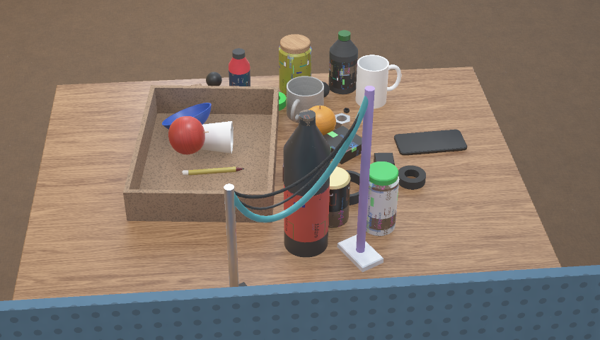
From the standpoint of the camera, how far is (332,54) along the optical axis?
2.286 metres

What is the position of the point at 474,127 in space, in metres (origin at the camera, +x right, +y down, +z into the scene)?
(0.409, -0.100, 2.231)

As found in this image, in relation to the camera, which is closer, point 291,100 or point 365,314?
point 365,314

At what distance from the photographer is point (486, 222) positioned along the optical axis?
1.961m

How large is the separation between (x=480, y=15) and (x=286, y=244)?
2.401 metres

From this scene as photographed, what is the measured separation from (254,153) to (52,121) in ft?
1.635

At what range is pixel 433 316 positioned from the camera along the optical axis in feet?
4.715

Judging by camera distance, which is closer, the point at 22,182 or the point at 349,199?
the point at 349,199

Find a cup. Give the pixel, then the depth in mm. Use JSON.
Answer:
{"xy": [218, 137], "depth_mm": 2094}

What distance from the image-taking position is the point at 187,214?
1.946 metres

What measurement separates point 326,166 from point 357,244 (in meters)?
0.189

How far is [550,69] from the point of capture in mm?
3662

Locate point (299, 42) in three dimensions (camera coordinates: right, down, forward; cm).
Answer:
(-0.1, -30.3, 226.8)

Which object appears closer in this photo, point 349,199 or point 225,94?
point 349,199

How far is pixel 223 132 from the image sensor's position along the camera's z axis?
2.094m

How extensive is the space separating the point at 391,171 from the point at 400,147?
1.001ft

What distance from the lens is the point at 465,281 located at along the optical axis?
4.597ft

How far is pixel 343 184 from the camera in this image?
188.2 centimetres
